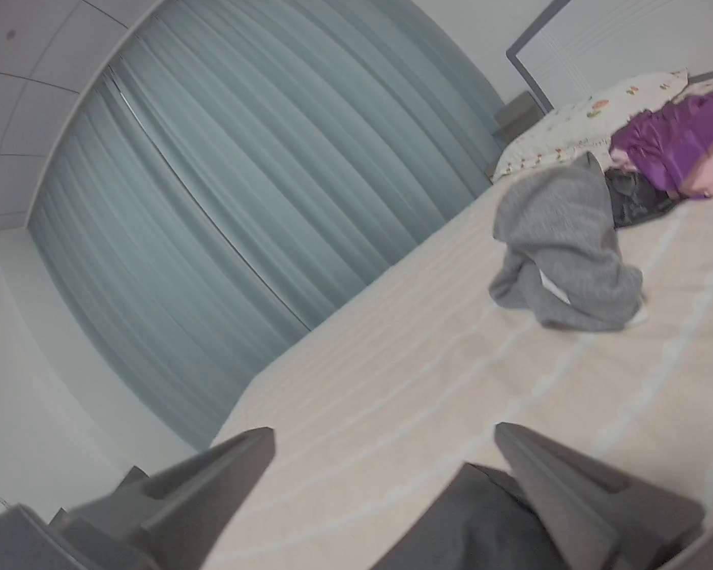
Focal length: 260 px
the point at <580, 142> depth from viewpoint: 49 centimeters
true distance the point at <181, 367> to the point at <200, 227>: 100 centimeters
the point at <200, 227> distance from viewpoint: 141 centimeters
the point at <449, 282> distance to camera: 52 centimeters
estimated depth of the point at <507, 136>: 122 centimeters
